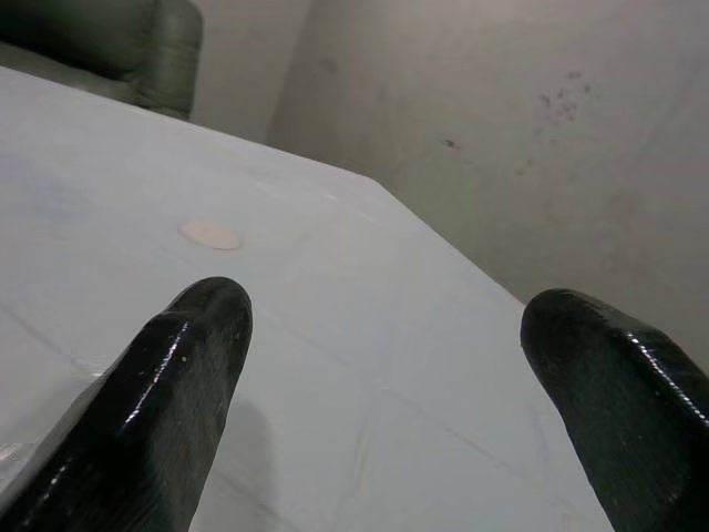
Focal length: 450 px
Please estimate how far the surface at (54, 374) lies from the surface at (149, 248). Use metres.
~0.132 metres
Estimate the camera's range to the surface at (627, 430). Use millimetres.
~70 millimetres
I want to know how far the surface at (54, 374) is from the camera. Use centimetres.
~17.9 centimetres
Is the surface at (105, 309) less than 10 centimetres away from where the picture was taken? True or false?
false
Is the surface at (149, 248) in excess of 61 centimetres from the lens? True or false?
false
